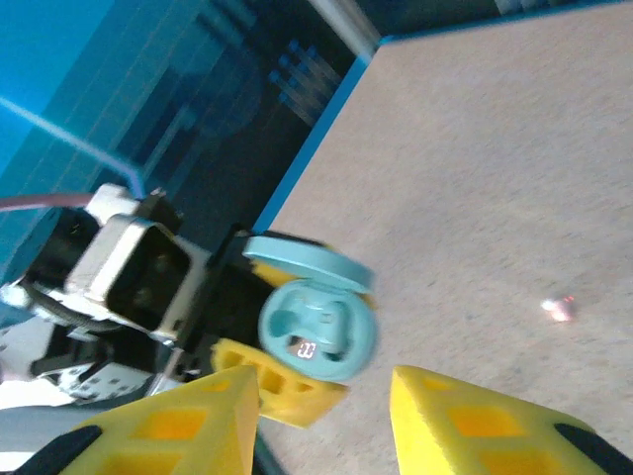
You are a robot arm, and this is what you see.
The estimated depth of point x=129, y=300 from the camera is 165 mm.
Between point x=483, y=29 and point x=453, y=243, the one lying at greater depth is point x=483, y=29.
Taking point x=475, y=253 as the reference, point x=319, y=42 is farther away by 365 mm.
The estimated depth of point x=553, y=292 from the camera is 370 mm.
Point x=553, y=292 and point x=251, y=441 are 373 mm apart.
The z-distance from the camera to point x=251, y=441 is 86 mm.
